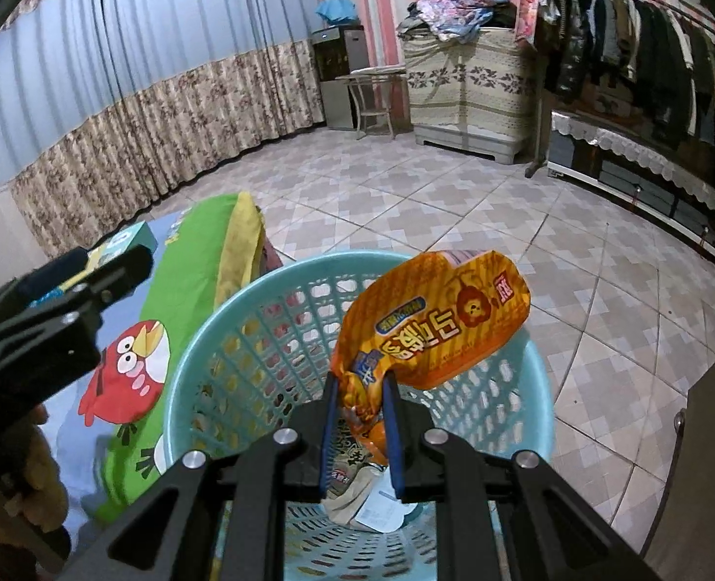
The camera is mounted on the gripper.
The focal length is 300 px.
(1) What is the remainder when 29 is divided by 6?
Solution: The remainder is 5.
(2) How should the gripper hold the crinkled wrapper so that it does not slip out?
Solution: Pinch it firmly between both fingers.
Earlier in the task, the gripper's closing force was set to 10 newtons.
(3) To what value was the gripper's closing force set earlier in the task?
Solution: The closing force was set to 10 newtons.
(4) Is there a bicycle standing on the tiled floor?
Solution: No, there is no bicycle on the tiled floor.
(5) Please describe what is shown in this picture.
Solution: A gripper holds an orange wrapper over a perforated plastic basket in a room with a tiled floor, patterned curtains and a rack of hanging clothes.
(6) Range to the point at (348,224)? A rough figure will do.
Solution: It's about 4 feet away.
(7) hey which is further back, the light blue plastic basket seen at (182,371) or the orange snack wrapper seen at (437,322)
Solution: The light blue plastic basket is farther.
(8) Range to the point at (374,246)? A rough figure will do.
Solution: The point at (374,246) sits about 4 feet away.
